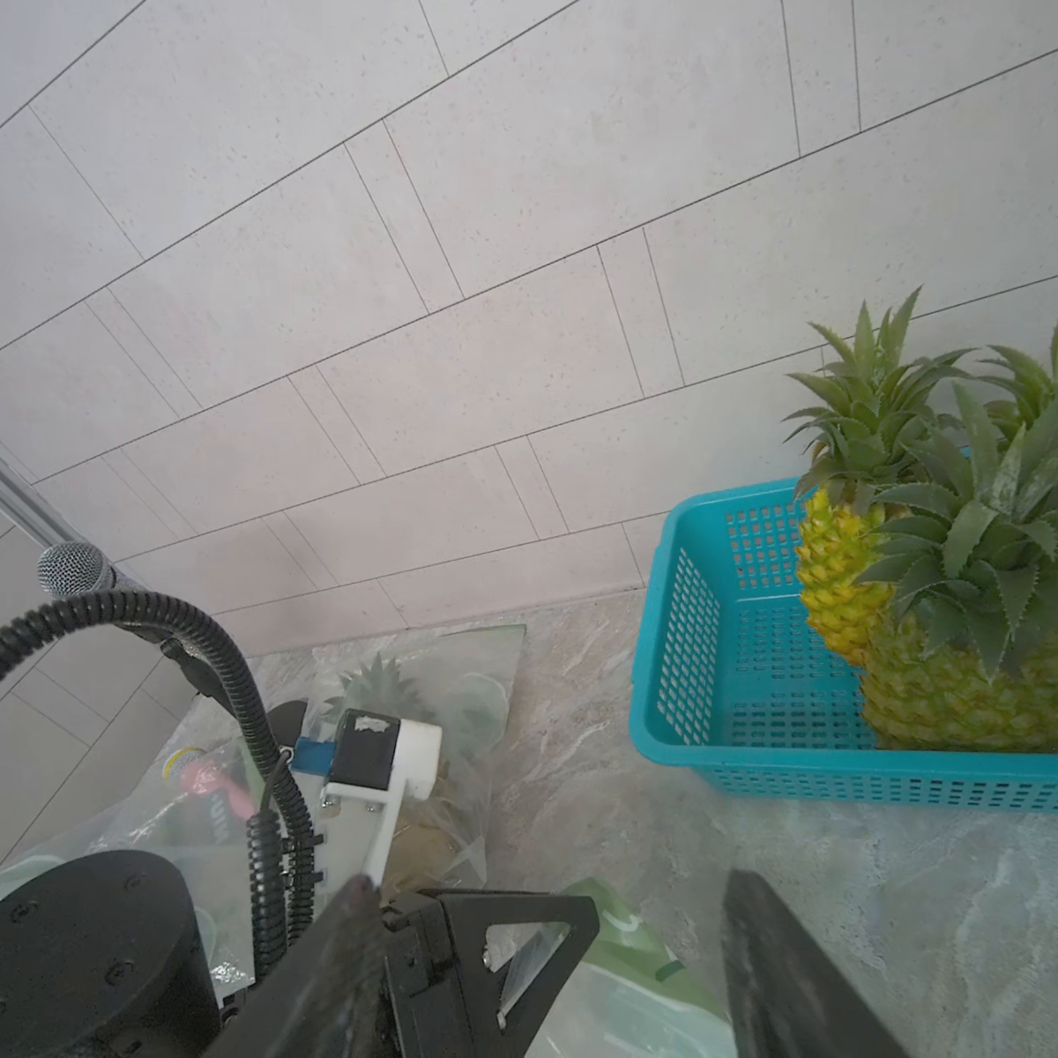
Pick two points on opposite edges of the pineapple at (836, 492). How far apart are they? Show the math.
Real size: about 20.5 cm
Endpoints: (802, 599), (896, 311)
Size in pixels = sqrt((896 - 802)^2 + (599 - 311)^2) = 303 px
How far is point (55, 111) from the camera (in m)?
0.469
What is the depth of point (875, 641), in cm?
36.9
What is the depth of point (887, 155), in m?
0.399
